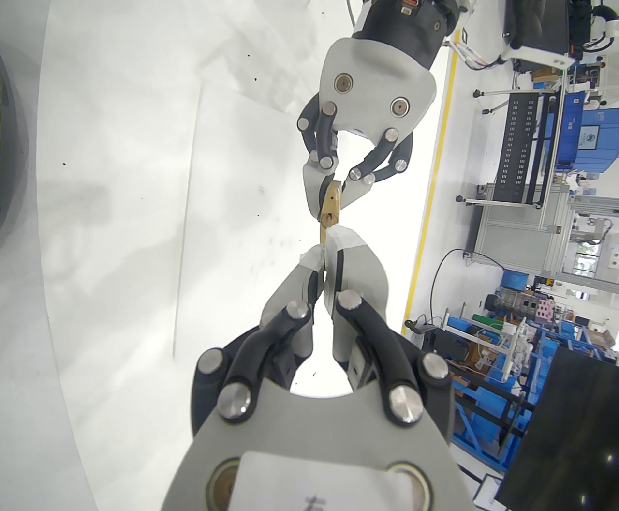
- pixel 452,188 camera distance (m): 2.43
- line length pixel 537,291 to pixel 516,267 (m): 3.42
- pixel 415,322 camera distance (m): 2.38
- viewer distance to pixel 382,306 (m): 0.09
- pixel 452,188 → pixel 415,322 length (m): 1.47
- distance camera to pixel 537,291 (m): 4.79
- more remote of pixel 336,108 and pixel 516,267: pixel 516,267
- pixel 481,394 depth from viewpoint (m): 2.26
